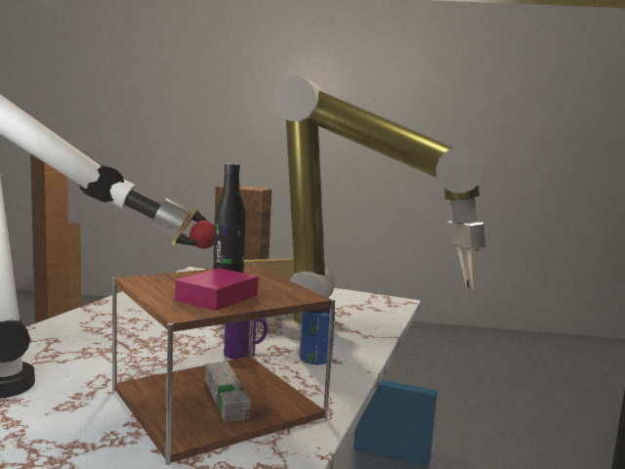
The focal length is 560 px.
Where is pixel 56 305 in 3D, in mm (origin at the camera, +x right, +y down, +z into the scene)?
(-1233, 341, 2684)

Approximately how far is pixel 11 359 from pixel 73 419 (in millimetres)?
184

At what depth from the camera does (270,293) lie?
3.408ft

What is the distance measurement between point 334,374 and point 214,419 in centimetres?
34.0

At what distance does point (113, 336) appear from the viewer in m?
1.10

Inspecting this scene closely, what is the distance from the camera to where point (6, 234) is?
1.04 metres

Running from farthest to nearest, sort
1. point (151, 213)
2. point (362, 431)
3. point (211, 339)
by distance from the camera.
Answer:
point (362, 431)
point (211, 339)
point (151, 213)

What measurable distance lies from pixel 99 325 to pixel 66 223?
139.8cm

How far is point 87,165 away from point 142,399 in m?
0.51

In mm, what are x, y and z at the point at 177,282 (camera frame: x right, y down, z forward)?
(-232, 83, 955)

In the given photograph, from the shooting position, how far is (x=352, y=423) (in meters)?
1.05

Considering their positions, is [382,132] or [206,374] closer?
[206,374]

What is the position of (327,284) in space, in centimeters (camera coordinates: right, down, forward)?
(4.0, 13.2, 146.3)

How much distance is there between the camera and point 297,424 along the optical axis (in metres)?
1.02

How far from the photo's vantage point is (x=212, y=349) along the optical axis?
1361 millimetres

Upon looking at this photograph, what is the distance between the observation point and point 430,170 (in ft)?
4.43

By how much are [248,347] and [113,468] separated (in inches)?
19.04

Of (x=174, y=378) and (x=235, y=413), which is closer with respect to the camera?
(x=235, y=413)

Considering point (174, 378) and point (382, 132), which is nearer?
point (174, 378)

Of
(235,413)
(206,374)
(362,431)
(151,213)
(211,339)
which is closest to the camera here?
(235,413)

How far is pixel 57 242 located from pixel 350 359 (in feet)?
6.09

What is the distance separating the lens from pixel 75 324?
1472 millimetres

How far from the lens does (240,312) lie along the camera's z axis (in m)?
0.92
